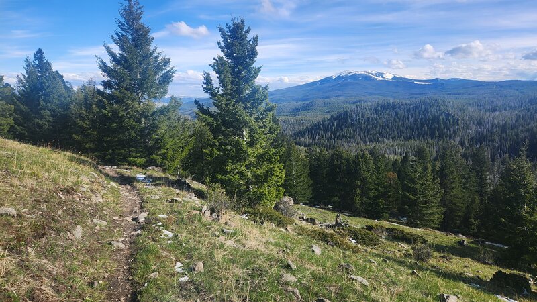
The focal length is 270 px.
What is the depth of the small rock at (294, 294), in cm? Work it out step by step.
Edge pixels: (286, 287), (303, 300)
Real span ~ 43.7 cm
Apparent span = sqrt((303 - 286)**2 + (300 - 287)**2) = 21 px
Depth = focal length * real span / apparent span = 270 * 43.7 / 21 = 561.9 cm
